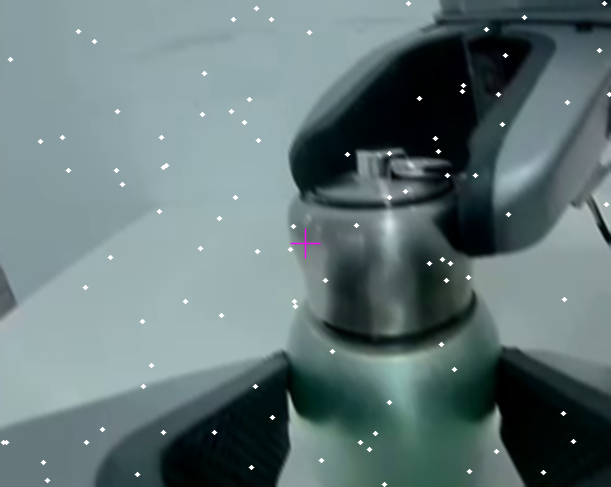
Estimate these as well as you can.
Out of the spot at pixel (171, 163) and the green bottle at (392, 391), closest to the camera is the green bottle at (392, 391).
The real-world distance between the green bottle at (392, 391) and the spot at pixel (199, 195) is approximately 58.0 centimeters.
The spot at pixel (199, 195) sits 60.7 centimeters from the camera.
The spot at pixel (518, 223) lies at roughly 5.6 centimeters from the camera.
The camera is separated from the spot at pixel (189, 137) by 56.5 centimeters.
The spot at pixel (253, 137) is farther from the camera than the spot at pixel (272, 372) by 44.2 centimeters.
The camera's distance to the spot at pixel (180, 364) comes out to 24.6 centimeters.
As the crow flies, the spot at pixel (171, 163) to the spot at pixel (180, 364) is 44.4 centimeters.
